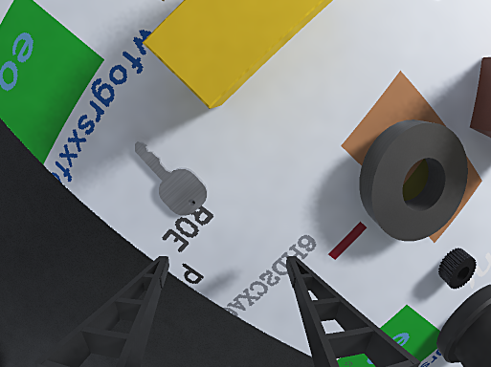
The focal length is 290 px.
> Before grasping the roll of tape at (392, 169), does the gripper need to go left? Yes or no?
No
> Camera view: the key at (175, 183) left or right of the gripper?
Left
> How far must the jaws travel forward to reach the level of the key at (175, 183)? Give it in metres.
0.022 metres
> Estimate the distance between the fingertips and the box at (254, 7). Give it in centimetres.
12.4 centimetres
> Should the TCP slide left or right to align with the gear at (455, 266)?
Right
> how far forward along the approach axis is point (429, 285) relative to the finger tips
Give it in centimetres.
1.2 centimetres
